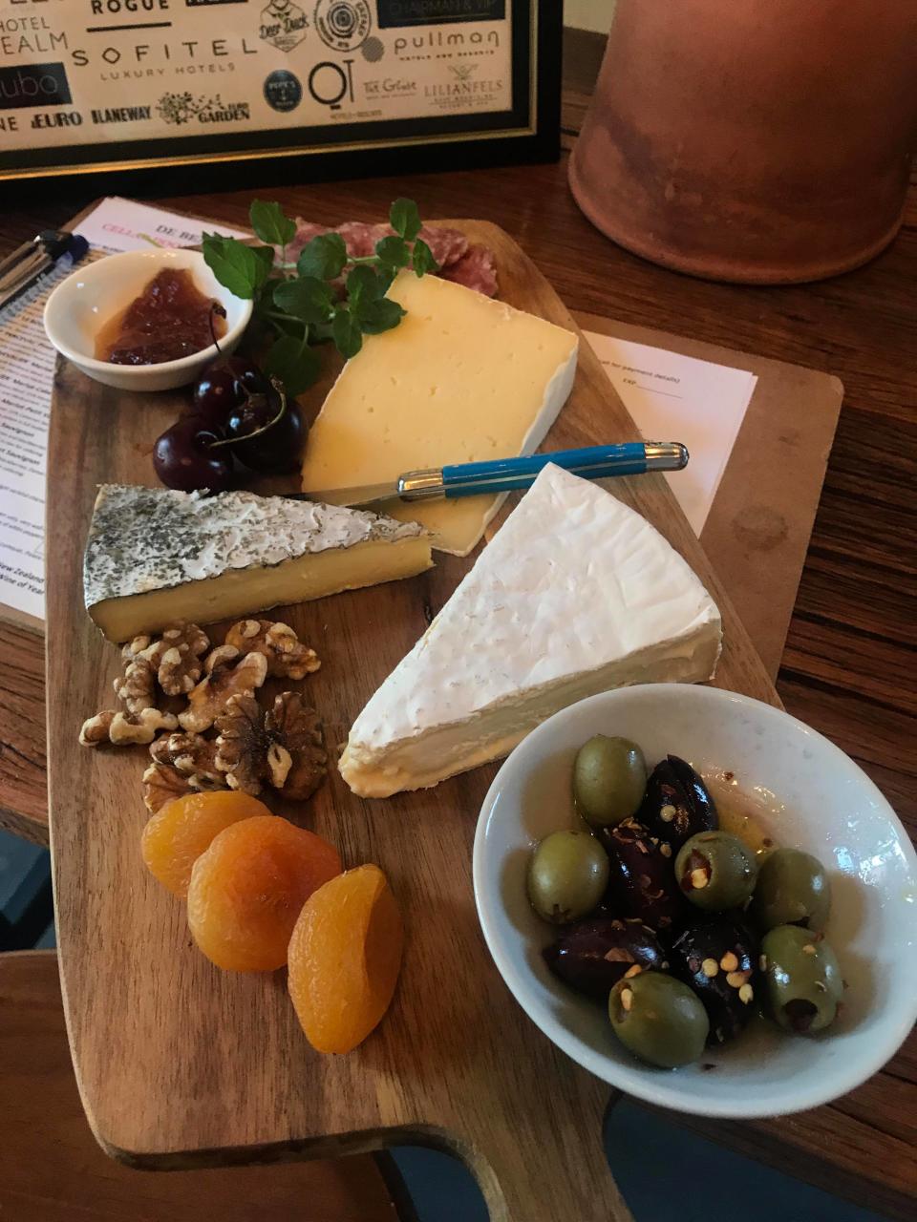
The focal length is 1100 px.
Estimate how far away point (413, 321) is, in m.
0.419
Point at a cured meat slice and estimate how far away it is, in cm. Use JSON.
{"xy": [436, 236], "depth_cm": 44.9}
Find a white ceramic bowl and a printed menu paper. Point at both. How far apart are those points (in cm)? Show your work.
White ceramic bowl: at (113, 297), depth: about 41.6 cm
Printed menu paper: at (681, 412), depth: about 42.8 cm
Difference in the image plane: about 22.1 cm
Depth difference = 42.8 - 41.6 = 1.2 cm
Total distance = sqrt(difference in the image plane^2 + depth difference^2) = sqrt(22.1^2 + 1.2^2) = 22.1 cm
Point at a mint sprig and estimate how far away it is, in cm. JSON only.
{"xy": [315, 287], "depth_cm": 40.3}
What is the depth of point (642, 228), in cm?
47.0
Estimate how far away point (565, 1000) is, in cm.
27.4
